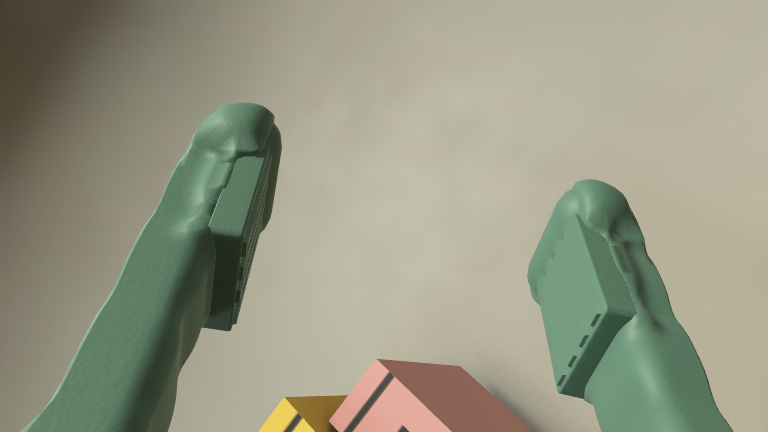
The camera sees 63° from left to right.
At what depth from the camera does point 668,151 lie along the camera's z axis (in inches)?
17.67

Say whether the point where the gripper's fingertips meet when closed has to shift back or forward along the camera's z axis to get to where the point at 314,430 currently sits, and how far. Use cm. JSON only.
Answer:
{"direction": "forward", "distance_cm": 17.4}

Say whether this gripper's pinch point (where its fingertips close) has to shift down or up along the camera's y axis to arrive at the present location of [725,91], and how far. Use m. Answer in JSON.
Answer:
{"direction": "up", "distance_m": 0.086}

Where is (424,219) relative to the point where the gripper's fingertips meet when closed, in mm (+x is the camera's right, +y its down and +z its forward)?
(27, 5, 380)

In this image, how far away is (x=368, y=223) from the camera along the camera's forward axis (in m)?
0.54

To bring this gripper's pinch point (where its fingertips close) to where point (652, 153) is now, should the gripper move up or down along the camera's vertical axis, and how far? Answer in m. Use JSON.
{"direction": "up", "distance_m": 0.043}

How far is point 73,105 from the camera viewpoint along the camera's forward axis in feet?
2.43

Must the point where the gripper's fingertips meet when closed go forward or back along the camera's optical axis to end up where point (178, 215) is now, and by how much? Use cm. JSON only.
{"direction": "back", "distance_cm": 3.6}

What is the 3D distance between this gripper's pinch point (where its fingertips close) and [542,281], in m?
0.03

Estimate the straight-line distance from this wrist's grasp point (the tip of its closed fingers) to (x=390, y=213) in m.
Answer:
0.40

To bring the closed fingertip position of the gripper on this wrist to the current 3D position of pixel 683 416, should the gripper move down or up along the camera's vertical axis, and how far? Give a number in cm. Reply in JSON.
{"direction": "down", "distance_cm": 3.0}

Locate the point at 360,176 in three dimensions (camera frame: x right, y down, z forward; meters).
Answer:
(-0.021, -0.035, 0.552)

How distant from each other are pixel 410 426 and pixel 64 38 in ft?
2.32

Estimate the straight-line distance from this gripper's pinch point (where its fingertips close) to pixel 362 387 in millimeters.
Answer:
207

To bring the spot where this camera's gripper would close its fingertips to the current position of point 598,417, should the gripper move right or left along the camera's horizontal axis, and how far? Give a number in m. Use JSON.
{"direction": "right", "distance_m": 0.030}

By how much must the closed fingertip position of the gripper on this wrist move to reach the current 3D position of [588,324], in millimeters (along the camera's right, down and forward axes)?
(29, 21, -28)

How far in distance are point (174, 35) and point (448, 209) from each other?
15.55 inches

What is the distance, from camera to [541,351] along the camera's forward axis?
45.2cm

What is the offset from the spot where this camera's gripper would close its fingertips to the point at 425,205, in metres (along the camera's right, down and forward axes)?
(0.028, -0.006, 0.383)

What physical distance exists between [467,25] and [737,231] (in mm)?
271
